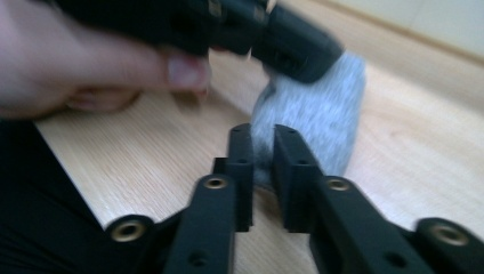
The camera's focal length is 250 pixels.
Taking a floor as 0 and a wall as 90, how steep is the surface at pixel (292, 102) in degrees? 16°
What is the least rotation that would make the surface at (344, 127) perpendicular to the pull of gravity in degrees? 31°
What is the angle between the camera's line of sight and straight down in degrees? 33°
